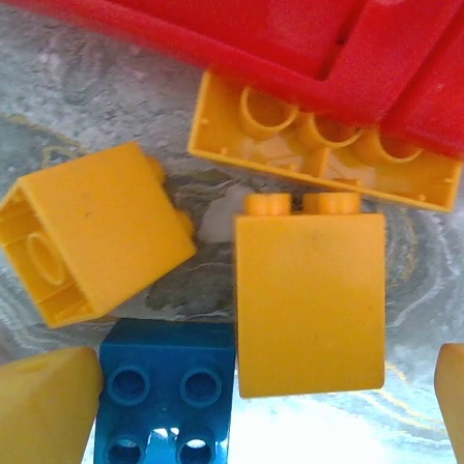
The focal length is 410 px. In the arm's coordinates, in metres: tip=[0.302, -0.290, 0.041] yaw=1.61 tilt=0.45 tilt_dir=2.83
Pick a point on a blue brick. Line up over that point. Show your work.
Blue brick: pixel (167, 392)
Where the gripper would land: (265, 369)
Error right in the picture ≈ -0.023 m
Error up in the picture ≈ -0.007 m
Picture right, in the arm's axes = (cos(yaw), sin(yaw)) = (cos(1.61), sin(1.61)) = (-0.039, 0.999)
Picture up, in the arm's axes = (-sin(yaw), cos(yaw)) = (-0.999, -0.039)
Move = error right × picture right + error up × picture up = -0.023 × (-0.039, 0.999) + (-0.007) × (-0.999, -0.039) = (0.008, -0.023) m
New position = tip + move = (0.302, -0.290) + (0.008, -0.023) = (0.310, -0.313) m
Length of the move = √(0.008² + (-0.023)²) = 0.024 m
Lined up to begin with (within 0.02 m)? 0.024 ≥ 0.02, so no
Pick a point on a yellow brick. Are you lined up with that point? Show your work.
Yellow brick: pixel (309, 303)
Where the gripper would land: (265, 369)
Error right in the picture ≈ 0.008 m
Error up in the picture ≈ 0.017 m
Picture right, in the arm's axes = (cos(yaw), sin(yaw)) = (cos(1.61), sin(1.61)) = (-0.039, 0.999)
Picture up, in the arm's axes = (-sin(yaw), cos(yaw)) = (-0.999, -0.039)
Move = error right × picture right + error up × picture up = 0.008 × (-0.039, 0.999) + 0.017 × (-0.999, -0.039) = (-0.017, 0.007) m
New position = tip + move = (0.302, -0.290) + (-0.017, 0.007) = (0.285, -0.283) m
Length of the move = √((-0.017)² + 0.007²) = 0.018 m
Lined up (within 0.02 m)? 0.018 < 0.02, so yes
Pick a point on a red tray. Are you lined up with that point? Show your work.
Red tray: pixel (234, 19)
Where the gripper would land: (265, 369)
Error right in the picture ≈ -0.008 m
Error up in the picture ≈ 0.070 m
Picture right, in the arm's axes = (cos(yaw), sin(yaw)) = (cos(1.61), sin(1.61)) = (-0.039, 0.999)
Picture up, in the arm's axes = (-sin(yaw), cos(yaw)) = (-0.999, -0.039)
Move = error right × picture right + error up × picture up = -0.008 × (-0.039, 0.999) + 0.070 × (-0.999, -0.039) = (-0.070, -0.011) m
New position = tip + move = (0.302, -0.290) + (-0.070, -0.011) = (0.232, -0.301) m
Length of the move = √((-0.070)² + (-0.011)²) = 0.071 m
Lined up (within 0.02 m)? 0.071 ≥ 0.02, so no
